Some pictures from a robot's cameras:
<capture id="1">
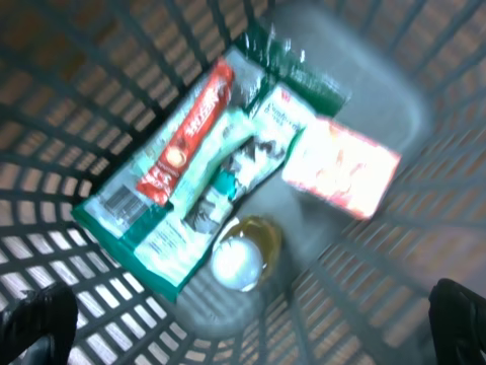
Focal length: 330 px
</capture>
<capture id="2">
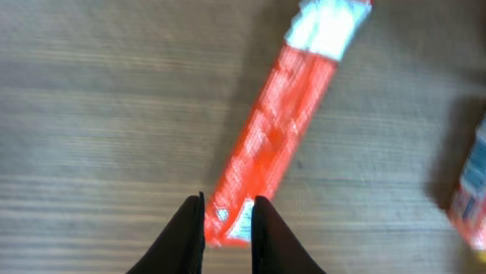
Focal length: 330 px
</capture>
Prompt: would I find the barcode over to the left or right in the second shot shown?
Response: Right.

